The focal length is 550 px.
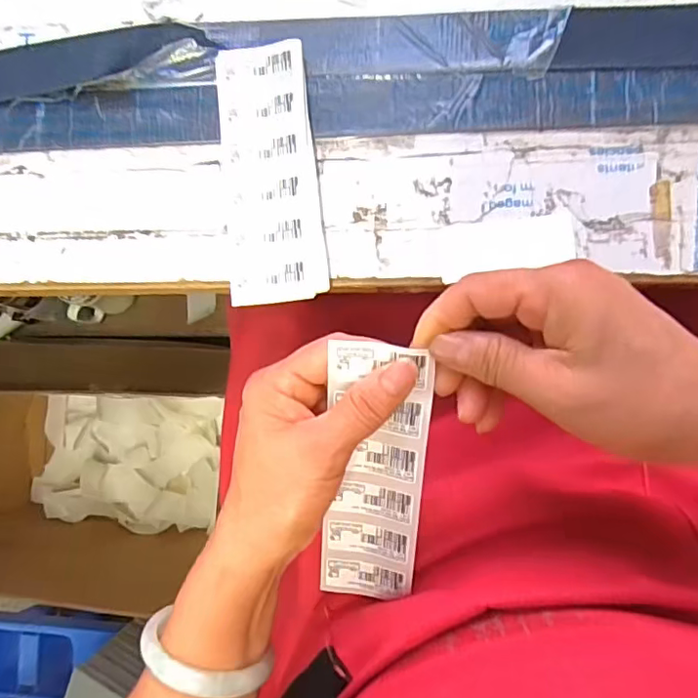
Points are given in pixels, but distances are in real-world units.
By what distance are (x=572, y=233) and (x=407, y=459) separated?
166 millimetres

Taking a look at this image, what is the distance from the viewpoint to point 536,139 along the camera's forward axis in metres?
0.33

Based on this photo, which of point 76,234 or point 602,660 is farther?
point 76,234

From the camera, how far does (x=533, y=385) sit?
8.92 inches

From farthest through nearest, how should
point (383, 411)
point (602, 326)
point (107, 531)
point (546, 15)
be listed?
point (107, 531)
point (546, 15)
point (383, 411)
point (602, 326)

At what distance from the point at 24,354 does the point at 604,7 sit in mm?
898

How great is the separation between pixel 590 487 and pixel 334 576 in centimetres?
15.1

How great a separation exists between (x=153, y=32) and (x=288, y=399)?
26.6 cm

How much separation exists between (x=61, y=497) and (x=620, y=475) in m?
1.06

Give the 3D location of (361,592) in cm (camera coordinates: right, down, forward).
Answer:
(0.7, 13.8, 30.9)

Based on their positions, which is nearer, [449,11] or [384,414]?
[384,414]

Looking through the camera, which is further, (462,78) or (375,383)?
(462,78)

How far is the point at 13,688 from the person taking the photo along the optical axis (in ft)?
3.19

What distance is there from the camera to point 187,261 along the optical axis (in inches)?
13.51

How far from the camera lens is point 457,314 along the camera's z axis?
24.5cm

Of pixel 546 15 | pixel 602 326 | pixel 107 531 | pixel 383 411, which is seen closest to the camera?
pixel 602 326

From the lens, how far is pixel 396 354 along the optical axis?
257 millimetres

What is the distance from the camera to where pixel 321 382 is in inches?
10.61

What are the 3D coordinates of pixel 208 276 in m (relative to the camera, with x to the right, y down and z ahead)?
(-0.088, -0.045, 0.339)

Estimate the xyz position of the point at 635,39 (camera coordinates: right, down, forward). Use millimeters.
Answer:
(167, -180, 327)

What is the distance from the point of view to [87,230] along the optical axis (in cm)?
35.4

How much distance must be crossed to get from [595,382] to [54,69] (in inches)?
14.92

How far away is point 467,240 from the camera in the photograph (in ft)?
1.08
